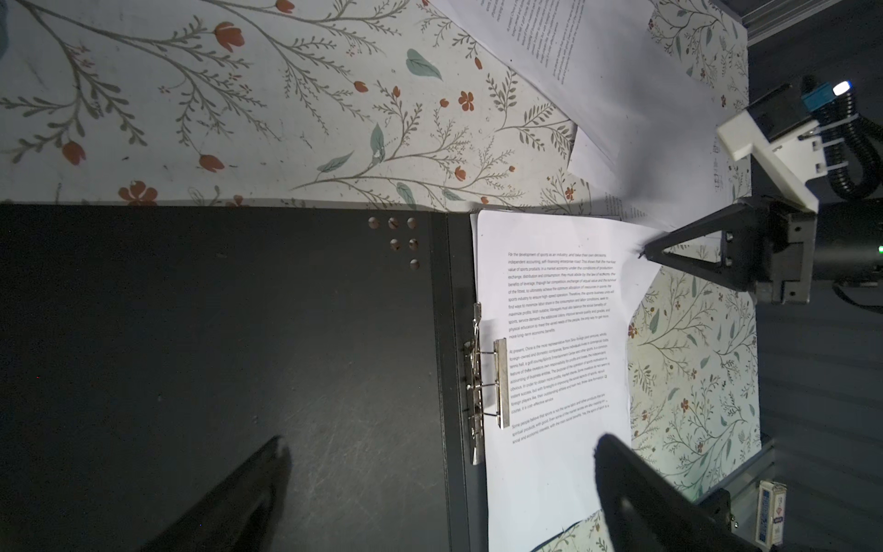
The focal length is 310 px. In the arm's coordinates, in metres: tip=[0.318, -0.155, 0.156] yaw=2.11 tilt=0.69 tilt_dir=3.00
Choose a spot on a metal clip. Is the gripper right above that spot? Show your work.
Metal clip: at (499, 377)
Where the gripper would land: (347, 365)
Gap right in the picture ~ 0.117 m
Gap up in the picture ~ -0.018 m
Picture right, in the arm's axes = (cos(yaw), sin(yaw)) = (cos(2.11), sin(2.11)) = (-0.513, 0.858)
Picture up, in the arm's axes = (-sin(yaw), cos(yaw)) = (-0.858, -0.513)
Move = gap right * picture right + gap up * picture up = 0.117 * (-0.513, 0.858) + (-0.018) * (-0.858, -0.513) = (-0.045, 0.110) m
Target = tip + move = (0.318, -0.155) + (-0.045, 0.110) = (0.273, -0.045) m
Distance to move = sqrt((-0.045)**2 + 0.110**2) = 0.119 m
Lined up (within 0.02 m)? 0.119 >= 0.02, so no
